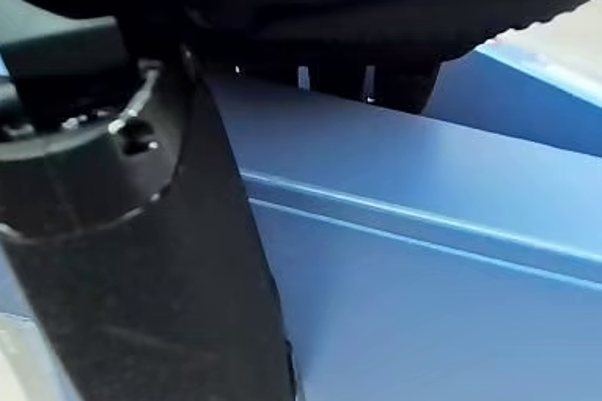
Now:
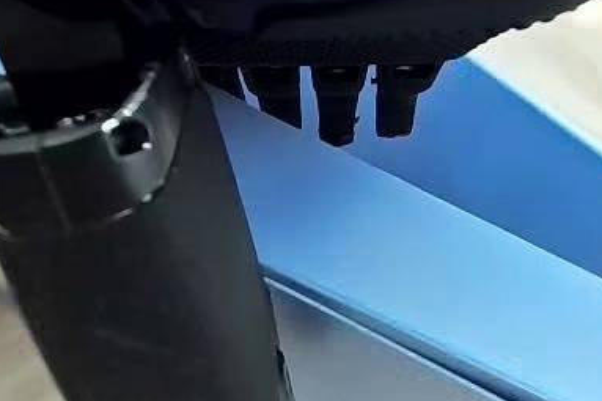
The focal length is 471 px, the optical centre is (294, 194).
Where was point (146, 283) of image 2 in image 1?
on the gripper
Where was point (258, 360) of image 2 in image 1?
on the gripper
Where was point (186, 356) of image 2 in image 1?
on the gripper
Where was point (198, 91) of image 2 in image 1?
on the gripper
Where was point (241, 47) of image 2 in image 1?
on the gripper
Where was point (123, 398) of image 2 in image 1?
on the gripper
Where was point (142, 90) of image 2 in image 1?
on the gripper
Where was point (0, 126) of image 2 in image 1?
on the gripper
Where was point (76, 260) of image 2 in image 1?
on the gripper
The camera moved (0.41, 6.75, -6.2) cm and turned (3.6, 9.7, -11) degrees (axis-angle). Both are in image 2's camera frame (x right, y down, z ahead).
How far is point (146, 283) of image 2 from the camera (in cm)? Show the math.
Match in image 1: it moves with the camera, so can't triangulate
Estimated depth ≈ 5.9 cm
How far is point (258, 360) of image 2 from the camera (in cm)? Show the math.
Match in image 1: it moves with the camera, so can't triangulate
Estimated depth ≈ 7.5 cm
